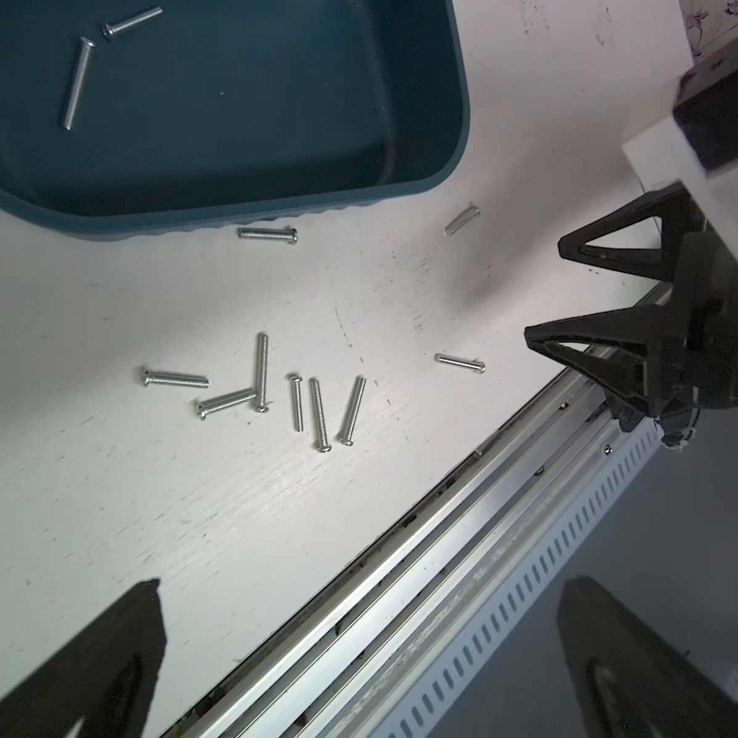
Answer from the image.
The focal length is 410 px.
The distance separating the short screw @ (315, 385) from the fingertips is 17.6 cm.
